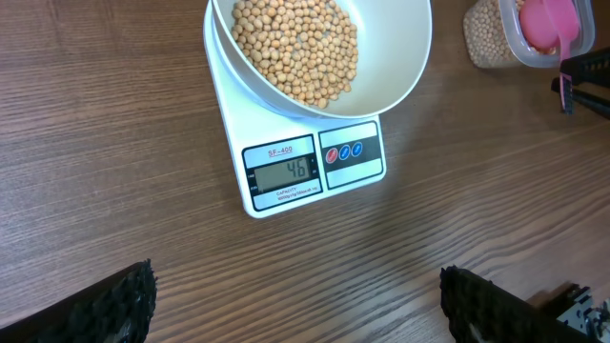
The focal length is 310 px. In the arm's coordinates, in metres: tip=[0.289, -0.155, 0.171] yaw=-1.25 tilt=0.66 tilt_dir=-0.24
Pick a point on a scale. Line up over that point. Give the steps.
Scale: at (306, 158)
Going straight down, the gripper lands at: (223, 228)
Error right in the image: about 0.068 m
Error up in the image: about 0.062 m
Image right, in the arm's axes = (cos(yaw), sin(yaw)) = (cos(-1.25), sin(-1.25)) = (0.315, -0.949)
Image up, in the arm's axes = (-sin(yaw), cos(yaw)) = (0.949, 0.315)
Move = error right * image right + error up * image up = 0.068 * (0.315, -0.949) + 0.062 * (0.949, 0.315) = (0.080, -0.045) m
Target = tip + move = (0.289, -0.155) + (0.080, -0.045) = (0.369, -0.200) m
Distance to move = sqrt(0.080^2 + (-0.045)^2) = 0.092 m
Lined up before the move (within 0.02 m)? 0.092 >= 0.02, so no
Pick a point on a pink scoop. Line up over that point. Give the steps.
Pink scoop: at (547, 15)
Going straight down, the gripper lands at: (223, 228)
Error right in the image: about 0.355 m
Error up in the image: about 0.244 m
Image right, in the arm's axes = (cos(yaw), sin(yaw)) = (cos(-1.25), sin(-1.25)) = (0.315, -0.949)
Image up, in the arm's axes = (-sin(yaw), cos(yaw)) = (0.949, 0.315)
Move = error right * image right + error up * image up = 0.355 * (0.315, -0.949) + 0.244 * (0.949, 0.315) = (0.343, -0.260) m
Target = tip + move = (0.289, -0.155) + (0.343, -0.260) = (0.632, -0.415) m
Distance to move = sqrt(0.343^2 + (-0.260)^2) = 0.430 m
Lined up before the move (within 0.02 m)? 0.430 >= 0.02, so no
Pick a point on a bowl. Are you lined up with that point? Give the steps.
Bowl: at (393, 22)
Going straight down, the gripper lands at: (223, 228)
Error right in the image: about 0.124 m
Error up in the image: about 0.175 m
Image right, in the arm's axes = (cos(yaw), sin(yaw)) = (cos(-1.25), sin(-1.25)) = (0.315, -0.949)
Image up, in the arm's axes = (-sin(yaw), cos(yaw)) = (0.949, 0.315)
Move = error right * image right + error up * image up = 0.124 * (0.315, -0.949) + 0.175 * (0.949, 0.315) = (0.205, -0.063) m
Target = tip + move = (0.289, -0.155) + (0.205, -0.063) = (0.494, -0.218) m
Distance to move = sqrt(0.205^2 + (-0.063)^2) = 0.214 m
Lined up (within 0.02 m)? 0.214 >= 0.02, so no
